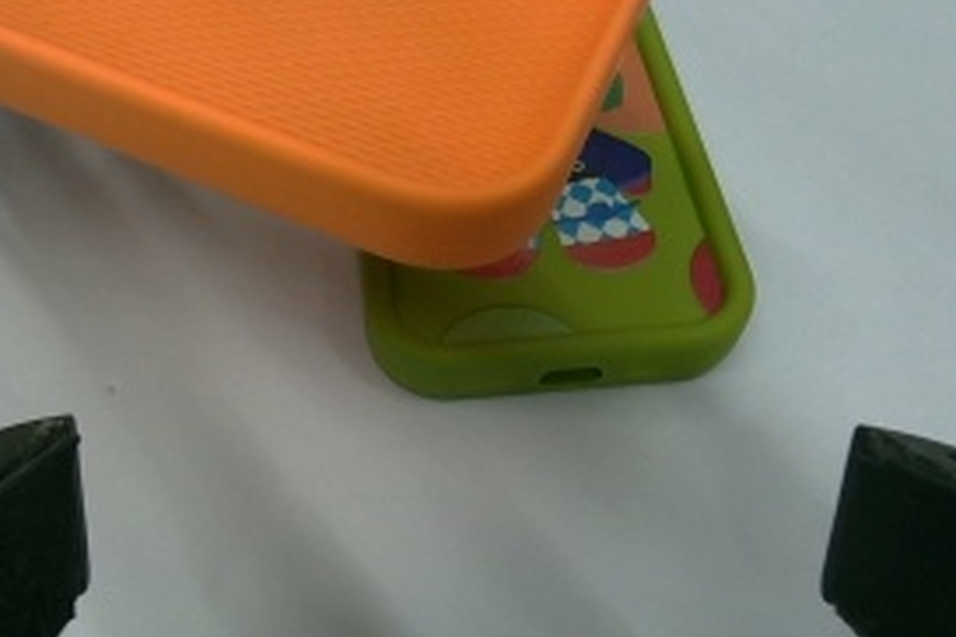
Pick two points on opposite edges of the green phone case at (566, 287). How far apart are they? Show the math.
Real size ≈ 7.6 cm
Edges: (439, 397), (710, 164)
Apparent size = √((710 - 439)² + (397 - 164)²) = 357 px
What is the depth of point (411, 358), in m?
0.144
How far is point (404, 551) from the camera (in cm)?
13.8
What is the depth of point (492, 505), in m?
0.141
